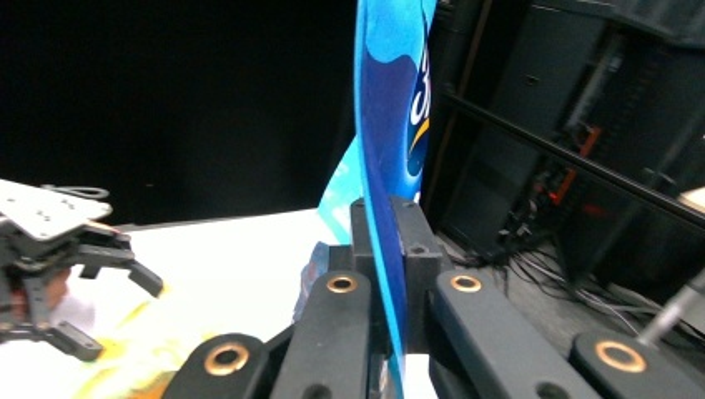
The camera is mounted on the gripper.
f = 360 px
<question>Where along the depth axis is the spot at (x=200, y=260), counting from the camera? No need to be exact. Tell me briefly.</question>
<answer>It's about 476 mm away.</answer>
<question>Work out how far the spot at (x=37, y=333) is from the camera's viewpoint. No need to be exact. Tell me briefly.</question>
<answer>Around 283 mm.</answer>
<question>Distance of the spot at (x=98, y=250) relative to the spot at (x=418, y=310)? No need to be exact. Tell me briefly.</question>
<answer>Just about 371 mm.</answer>
